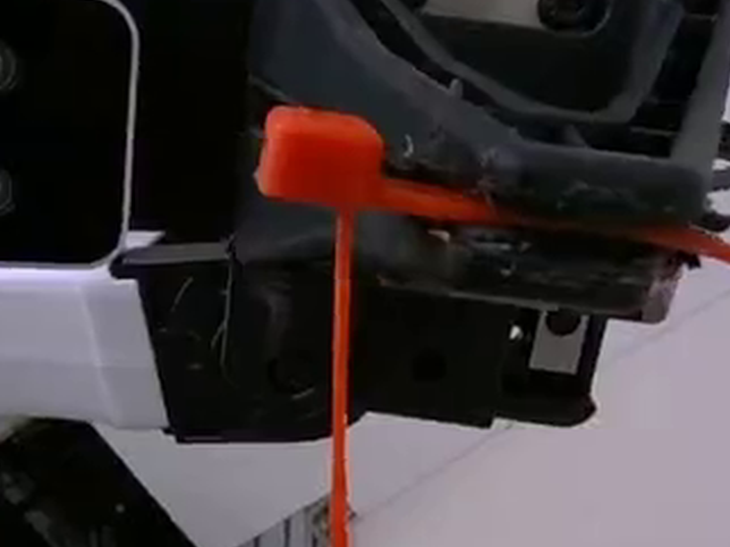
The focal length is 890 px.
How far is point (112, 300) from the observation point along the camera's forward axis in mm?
238

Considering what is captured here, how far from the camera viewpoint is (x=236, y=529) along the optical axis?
0.88 m

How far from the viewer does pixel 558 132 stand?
2.88 inches

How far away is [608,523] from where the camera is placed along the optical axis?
0.65 metres

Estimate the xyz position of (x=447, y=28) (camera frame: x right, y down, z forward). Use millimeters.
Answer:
(11, -31, 119)

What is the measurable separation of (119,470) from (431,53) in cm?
203.1

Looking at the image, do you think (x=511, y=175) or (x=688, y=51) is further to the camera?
(x=688, y=51)

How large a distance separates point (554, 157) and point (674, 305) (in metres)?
0.82

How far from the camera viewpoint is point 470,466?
2.737 ft

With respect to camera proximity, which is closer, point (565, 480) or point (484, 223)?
point (484, 223)

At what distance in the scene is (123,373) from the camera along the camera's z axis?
24.4cm

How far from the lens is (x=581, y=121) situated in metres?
0.07

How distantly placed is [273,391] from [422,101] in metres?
0.08

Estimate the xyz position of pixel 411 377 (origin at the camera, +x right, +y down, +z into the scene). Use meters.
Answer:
(0.008, 0.018, 0.154)

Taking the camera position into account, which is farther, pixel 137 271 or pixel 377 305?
pixel 137 271

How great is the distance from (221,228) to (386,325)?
0.04 metres

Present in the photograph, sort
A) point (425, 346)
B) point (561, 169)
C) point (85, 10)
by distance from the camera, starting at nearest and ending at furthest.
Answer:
point (561, 169)
point (85, 10)
point (425, 346)

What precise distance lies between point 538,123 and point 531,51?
4.7cm

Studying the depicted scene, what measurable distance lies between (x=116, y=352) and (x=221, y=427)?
3.5 centimetres

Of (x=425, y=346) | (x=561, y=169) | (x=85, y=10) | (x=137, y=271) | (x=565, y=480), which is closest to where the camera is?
(x=561, y=169)

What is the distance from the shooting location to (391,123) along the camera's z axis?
0.08 metres

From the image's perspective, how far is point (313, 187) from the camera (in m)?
0.07

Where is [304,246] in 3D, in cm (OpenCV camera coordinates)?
(-0.7, -0.3, 10.9)
